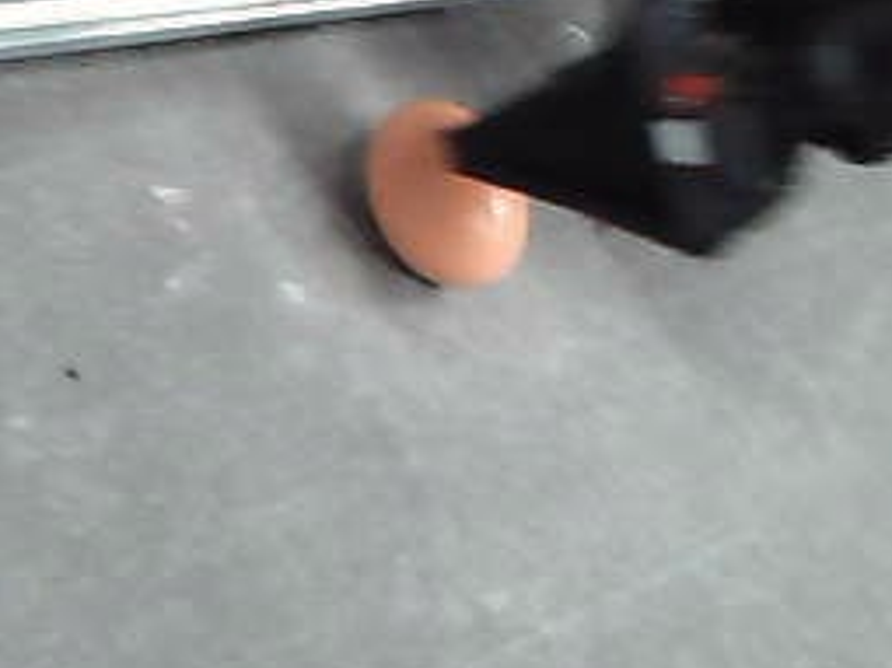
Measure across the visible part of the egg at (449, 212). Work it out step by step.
Real span ≈ 5.7 cm
Opposite edges: (388, 116), (493, 281)
Span in pixels = sqrt((493 - 388)^2 + (281 - 116)^2) = 196 px
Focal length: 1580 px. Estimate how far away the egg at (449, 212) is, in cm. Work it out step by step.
Distance = focal length * real span / span in pixels = 1580 * 5.7 / 196 = 45.9 cm
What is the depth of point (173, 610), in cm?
37.2
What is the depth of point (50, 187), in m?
0.43
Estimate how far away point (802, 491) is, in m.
0.49
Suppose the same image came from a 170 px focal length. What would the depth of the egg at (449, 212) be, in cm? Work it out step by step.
Distance = focal length * real span / span in pixels = 170 * 5.7 / 196 = 4.9 cm
